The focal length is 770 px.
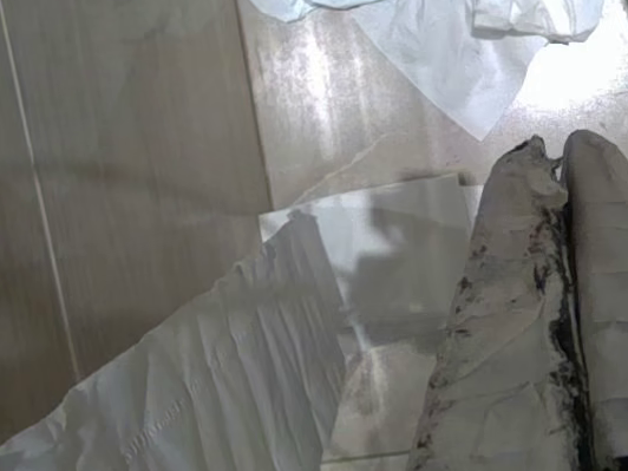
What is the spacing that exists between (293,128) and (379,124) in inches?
2.75

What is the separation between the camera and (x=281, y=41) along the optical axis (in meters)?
0.63

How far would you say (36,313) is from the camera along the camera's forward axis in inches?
13.77

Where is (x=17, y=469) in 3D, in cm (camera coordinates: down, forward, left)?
(4.7, 17.3, 5.8)

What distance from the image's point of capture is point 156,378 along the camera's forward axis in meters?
0.24

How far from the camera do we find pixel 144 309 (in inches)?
17.42

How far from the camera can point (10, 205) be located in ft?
1.11

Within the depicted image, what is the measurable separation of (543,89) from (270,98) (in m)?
0.22

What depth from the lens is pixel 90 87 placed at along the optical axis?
401 millimetres

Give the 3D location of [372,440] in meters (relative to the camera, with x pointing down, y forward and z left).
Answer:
(0.175, 0.666, -0.053)

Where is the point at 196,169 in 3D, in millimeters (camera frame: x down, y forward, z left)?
(-43, 520, 71)

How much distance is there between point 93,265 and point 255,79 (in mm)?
283

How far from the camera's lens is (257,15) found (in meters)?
0.63

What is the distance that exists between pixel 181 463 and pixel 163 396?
2.0 centimetres

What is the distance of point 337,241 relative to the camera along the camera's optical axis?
644 mm

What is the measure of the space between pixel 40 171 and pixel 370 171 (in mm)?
315

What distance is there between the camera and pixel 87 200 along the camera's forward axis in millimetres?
395

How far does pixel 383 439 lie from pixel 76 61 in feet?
1.35
